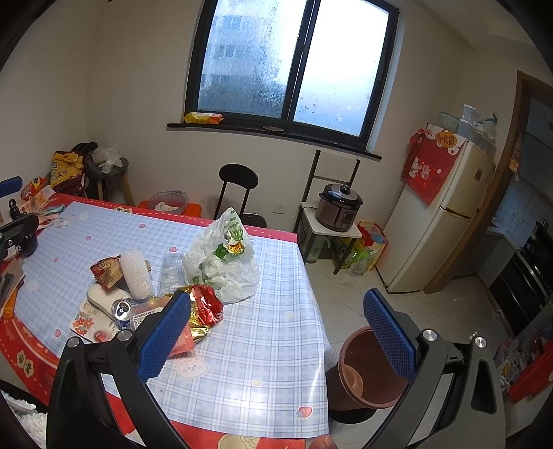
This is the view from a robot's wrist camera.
Weighing the fridge against the white plastic bag at 219,259 for camera distance, the nearer is the white plastic bag.
In terms of distance to the camera, between the pressure cooker and the brown round bin the larger belongs to the pressure cooker.
The white plastic bag at 219,259 measures 183 mm across.
Side to side, the width of the pressure cooker is about 262 mm.
